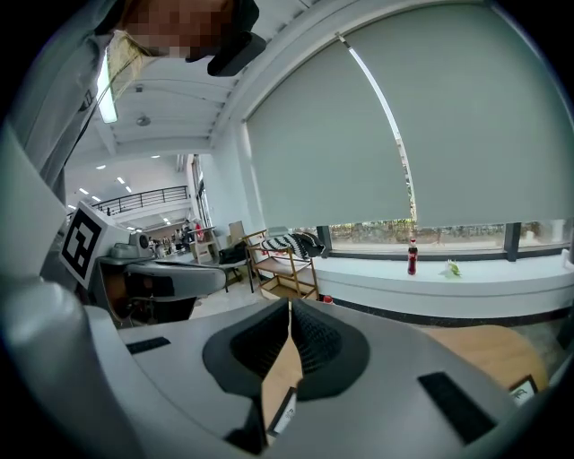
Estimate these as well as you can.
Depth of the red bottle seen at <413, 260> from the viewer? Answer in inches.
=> 28.0 inches
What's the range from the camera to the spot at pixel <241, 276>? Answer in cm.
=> 228.5 centimetres
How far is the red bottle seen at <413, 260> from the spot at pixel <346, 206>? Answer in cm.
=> 66.4 centimetres
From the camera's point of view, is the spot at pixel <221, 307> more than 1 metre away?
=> Yes
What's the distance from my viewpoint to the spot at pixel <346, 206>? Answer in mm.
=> 1112 millimetres
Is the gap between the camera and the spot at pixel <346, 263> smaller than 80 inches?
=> Yes
